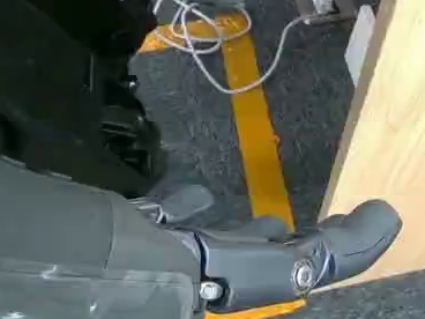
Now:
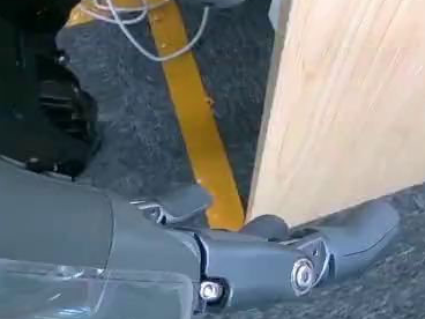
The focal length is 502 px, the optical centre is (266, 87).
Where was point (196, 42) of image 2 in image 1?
[268, 77]
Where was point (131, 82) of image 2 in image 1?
[198, 113]
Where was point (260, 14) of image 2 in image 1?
[336, 55]
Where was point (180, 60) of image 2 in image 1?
[250, 94]
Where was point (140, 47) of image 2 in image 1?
[211, 78]
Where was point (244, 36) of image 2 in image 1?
[317, 75]
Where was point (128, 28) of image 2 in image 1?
[201, 58]
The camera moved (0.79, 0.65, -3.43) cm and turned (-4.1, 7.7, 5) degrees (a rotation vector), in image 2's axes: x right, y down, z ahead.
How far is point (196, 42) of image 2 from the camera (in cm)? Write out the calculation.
In image 1: (268, 77)
Lens distortion: small
Without the rotation = (268, 77) rotated by (4.1, -7.7, -5) degrees = (198, 44)
Disparity in x = 198 − 196 = 2 px, too small to triangulate
Depth by eye ≈ 92.2 cm
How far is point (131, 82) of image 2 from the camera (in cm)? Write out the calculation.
In image 1: (198, 113)
Lens distortion: small
Without the rotation = (198, 113) rotated by (4.1, -7.7, -5) degrees = (129, 86)
Disparity in y = 86 − 82 = 4 px, too small to triangulate
Depth by eye ≈ 85.7 cm
